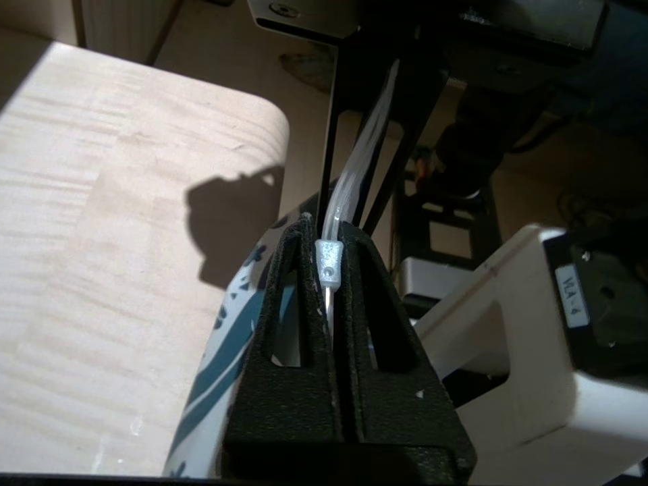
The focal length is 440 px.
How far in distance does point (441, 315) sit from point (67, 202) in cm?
33.0

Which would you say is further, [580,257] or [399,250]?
[399,250]

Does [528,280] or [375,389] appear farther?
[528,280]

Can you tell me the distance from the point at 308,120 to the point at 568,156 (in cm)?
97.8

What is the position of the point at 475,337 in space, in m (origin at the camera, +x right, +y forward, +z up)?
(0.128, 0.387, -0.081)

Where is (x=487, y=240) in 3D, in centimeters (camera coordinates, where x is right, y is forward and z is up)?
(22.3, 62.8, 0.3)

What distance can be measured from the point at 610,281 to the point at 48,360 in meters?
0.322

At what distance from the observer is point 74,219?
0.271 metres

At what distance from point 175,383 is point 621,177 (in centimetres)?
198.2

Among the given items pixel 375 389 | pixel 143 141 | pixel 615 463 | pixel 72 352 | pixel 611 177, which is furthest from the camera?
pixel 611 177

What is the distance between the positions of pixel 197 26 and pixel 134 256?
5.438 feet

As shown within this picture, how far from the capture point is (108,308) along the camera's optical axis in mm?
247

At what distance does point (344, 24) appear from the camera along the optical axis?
0.152 meters

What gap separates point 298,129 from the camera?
1.521 meters

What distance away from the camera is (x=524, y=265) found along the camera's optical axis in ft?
1.037

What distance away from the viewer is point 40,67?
0.332 m

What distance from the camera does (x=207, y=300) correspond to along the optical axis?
27.0cm

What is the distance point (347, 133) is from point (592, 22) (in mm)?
77

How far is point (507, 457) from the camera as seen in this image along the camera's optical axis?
0.296 metres

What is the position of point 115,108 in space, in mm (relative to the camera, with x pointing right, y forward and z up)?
(-164, 334, 106)

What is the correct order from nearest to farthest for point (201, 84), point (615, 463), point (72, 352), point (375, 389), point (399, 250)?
point (375, 389) → point (72, 352) → point (615, 463) → point (201, 84) → point (399, 250)

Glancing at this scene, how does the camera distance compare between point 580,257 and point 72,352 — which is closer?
point 72,352

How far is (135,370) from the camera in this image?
0.763 feet
